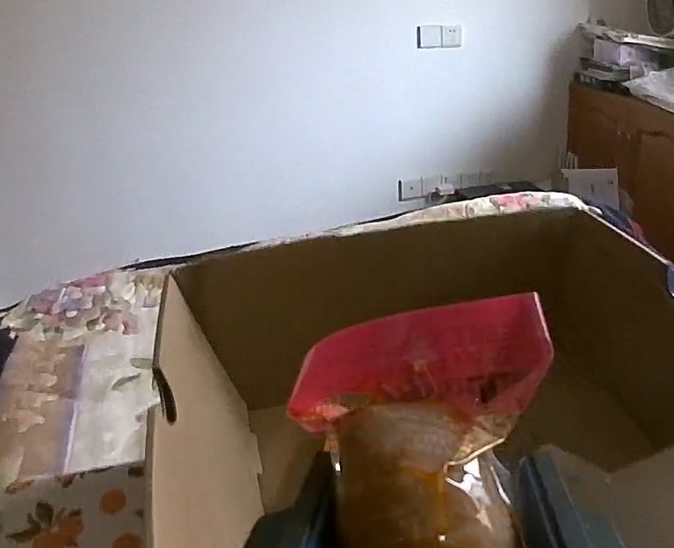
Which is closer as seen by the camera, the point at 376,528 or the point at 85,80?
the point at 376,528

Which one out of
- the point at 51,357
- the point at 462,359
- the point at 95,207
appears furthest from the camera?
the point at 95,207

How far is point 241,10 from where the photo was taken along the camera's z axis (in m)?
1.693

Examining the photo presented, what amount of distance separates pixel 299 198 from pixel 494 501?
1.992 metres

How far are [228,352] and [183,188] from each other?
5.494 feet

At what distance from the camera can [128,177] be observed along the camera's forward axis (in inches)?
73.18

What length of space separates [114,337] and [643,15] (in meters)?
2.373

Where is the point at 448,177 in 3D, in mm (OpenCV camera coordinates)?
(442, -397, 2137)

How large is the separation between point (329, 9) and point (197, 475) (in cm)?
183.3

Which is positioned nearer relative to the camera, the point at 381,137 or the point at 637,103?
the point at 637,103

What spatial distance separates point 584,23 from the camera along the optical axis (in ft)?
6.303

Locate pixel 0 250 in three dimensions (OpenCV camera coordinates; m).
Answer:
(-1.342, -0.127, 1.835)

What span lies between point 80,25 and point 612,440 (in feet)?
6.333

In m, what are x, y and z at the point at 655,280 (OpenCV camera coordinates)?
(0.203, 0.000, 0.305)

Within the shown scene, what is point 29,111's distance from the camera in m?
1.655

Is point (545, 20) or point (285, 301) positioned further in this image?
point (545, 20)

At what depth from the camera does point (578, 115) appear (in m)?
2.020

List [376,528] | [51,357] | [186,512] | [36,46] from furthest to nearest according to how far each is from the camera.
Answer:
[36,46] > [51,357] > [186,512] > [376,528]

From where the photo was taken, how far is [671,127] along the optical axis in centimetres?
151.7

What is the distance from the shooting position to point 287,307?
0.368m

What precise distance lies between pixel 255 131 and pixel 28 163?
86.7cm

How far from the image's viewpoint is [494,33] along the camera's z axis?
189.4 centimetres

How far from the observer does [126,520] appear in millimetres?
312
